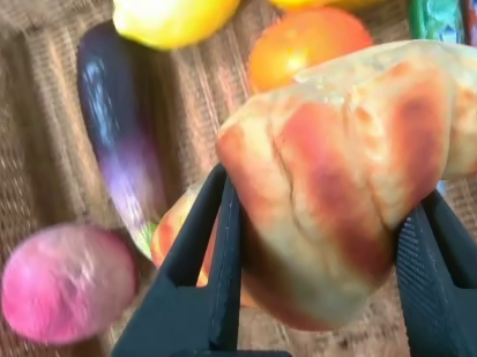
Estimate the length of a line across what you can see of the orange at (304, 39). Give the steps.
Real size ~ 6.2 cm
Edge pixels: (249, 66), (355, 16)
Size in the image = sqrt((355 - 249)**2 + (66 - 16)**2) = 117 px
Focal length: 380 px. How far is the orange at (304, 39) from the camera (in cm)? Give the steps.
Depth = focal length * real size / size in the image = 380 * 6.2 / 117 = 20.1 cm
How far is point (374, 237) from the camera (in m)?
0.097
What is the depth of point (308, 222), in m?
0.093
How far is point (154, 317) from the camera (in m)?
0.071
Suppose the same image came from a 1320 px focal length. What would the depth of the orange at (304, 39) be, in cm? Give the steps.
Depth = focal length * real size / size in the image = 1320 * 6.2 / 117 = 69.9 cm
